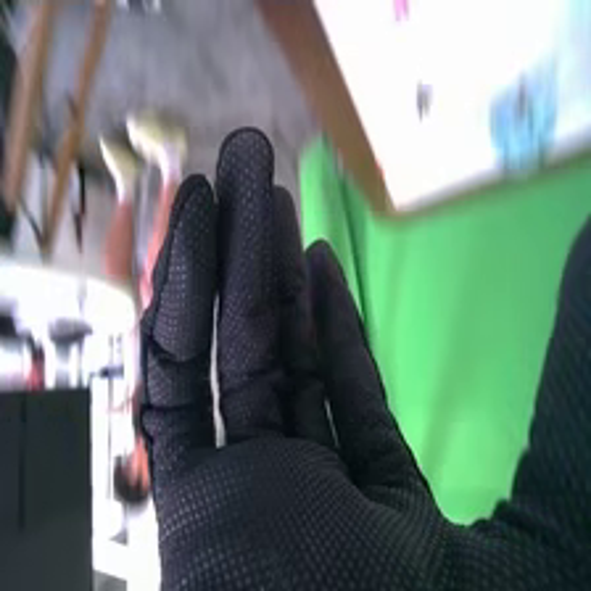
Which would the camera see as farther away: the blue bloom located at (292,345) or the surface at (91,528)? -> Not in the image
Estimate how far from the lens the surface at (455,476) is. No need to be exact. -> 1.07 m
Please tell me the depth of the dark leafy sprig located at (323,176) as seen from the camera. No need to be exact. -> Not in the image
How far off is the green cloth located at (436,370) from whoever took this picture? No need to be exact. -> 1.14 m
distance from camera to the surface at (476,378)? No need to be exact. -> 1.06 m
